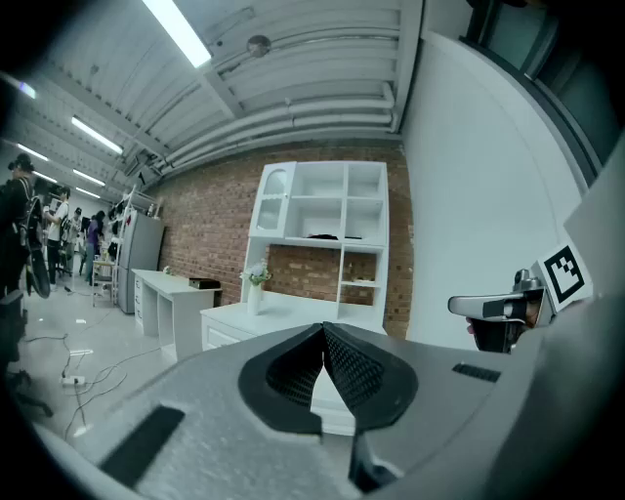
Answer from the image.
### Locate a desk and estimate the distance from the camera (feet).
x=244, y=317, 2.3 ft

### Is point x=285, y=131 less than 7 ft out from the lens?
Yes

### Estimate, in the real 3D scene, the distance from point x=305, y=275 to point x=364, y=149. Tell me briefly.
Approximately 4.6 ft.

